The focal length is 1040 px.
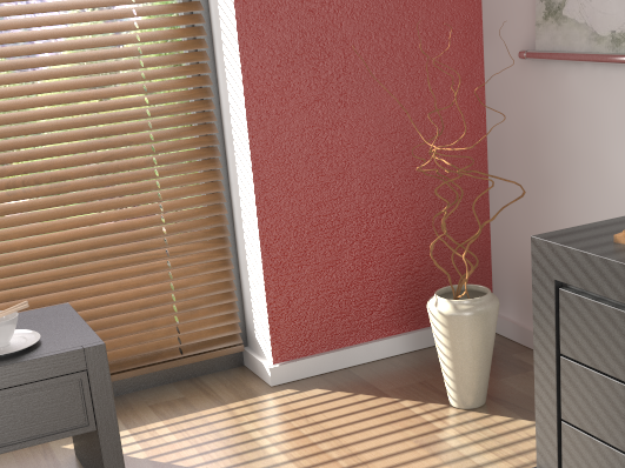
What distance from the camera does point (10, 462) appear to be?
2.78 m

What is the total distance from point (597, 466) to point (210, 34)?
170cm

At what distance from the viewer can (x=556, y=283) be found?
218 cm

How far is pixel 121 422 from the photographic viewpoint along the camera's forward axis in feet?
9.77

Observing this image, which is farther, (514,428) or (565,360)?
(514,428)

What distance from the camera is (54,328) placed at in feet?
8.21

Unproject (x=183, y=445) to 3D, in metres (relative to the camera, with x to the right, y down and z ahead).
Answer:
(-0.35, 0.57, 2.79)

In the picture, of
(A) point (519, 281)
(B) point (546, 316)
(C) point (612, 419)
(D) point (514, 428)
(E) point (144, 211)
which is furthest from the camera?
(A) point (519, 281)

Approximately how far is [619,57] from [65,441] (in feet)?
5.91

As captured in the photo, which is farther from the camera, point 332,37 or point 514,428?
point 332,37

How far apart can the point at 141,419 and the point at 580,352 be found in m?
1.39

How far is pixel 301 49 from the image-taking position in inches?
119

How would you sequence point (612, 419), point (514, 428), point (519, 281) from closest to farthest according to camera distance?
point (612, 419), point (514, 428), point (519, 281)

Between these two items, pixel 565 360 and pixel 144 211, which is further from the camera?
pixel 144 211

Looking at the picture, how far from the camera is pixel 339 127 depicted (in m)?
3.11

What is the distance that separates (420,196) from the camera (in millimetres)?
3272

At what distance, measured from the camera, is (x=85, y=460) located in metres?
2.65

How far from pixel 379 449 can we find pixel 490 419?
33 centimetres

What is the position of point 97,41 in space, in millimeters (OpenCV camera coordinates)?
(-599, -532, 2957)

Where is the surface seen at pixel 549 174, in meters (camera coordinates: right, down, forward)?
(0.69, -0.17, 3.07)

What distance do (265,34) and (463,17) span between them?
0.65 metres

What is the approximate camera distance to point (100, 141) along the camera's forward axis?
301cm

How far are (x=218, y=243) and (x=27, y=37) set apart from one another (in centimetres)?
81
